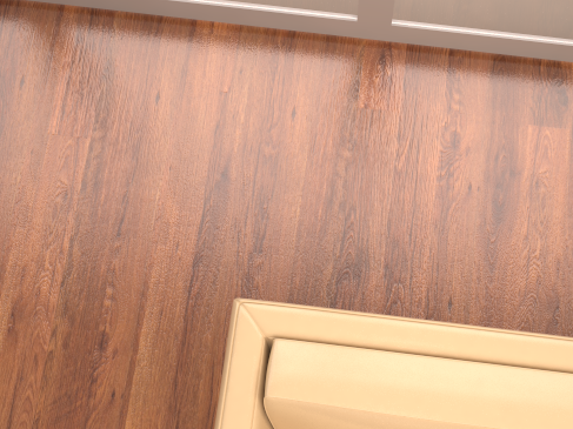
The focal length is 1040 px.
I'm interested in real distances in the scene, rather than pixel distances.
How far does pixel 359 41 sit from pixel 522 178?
631 millimetres

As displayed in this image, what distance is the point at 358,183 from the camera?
116 inches

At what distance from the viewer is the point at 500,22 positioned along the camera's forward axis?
9.43 ft

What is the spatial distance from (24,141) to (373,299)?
1.10m

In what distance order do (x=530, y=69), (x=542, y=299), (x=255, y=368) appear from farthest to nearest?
(x=530, y=69)
(x=542, y=299)
(x=255, y=368)

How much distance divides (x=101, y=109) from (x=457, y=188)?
105 cm

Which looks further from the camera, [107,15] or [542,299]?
[107,15]

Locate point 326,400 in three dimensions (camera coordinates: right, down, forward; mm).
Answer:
(75, 348, 1935)

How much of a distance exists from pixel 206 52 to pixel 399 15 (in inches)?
23.0

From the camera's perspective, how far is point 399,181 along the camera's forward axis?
2.95 meters

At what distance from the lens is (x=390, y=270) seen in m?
2.87

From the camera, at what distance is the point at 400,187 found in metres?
2.94

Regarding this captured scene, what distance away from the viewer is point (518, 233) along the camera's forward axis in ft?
9.48

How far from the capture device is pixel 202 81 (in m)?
3.06

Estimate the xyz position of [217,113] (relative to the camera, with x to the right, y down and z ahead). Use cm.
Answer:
(-20, -29, 303)

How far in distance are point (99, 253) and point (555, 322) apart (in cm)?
127

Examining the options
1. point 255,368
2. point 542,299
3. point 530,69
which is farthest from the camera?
point 530,69

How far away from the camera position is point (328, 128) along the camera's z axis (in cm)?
300

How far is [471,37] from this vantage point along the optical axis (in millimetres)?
2961

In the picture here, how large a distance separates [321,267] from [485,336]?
928mm

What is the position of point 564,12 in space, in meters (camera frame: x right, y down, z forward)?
(0.75, -0.54, 2.77)

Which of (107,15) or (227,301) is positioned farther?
(107,15)

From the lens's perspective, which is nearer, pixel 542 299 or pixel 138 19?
pixel 542 299
